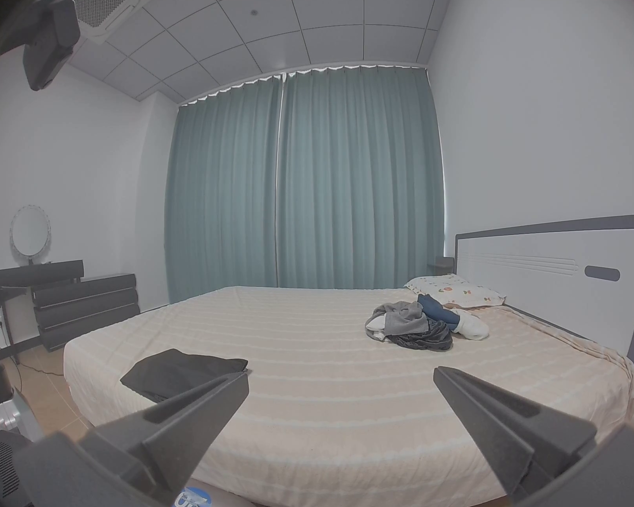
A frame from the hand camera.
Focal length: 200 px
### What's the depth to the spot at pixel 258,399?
About 37.9 centimeters.

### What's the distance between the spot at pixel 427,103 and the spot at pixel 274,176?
About 185.3 centimeters.

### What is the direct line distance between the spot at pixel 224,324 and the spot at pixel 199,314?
About 25.0 centimeters.

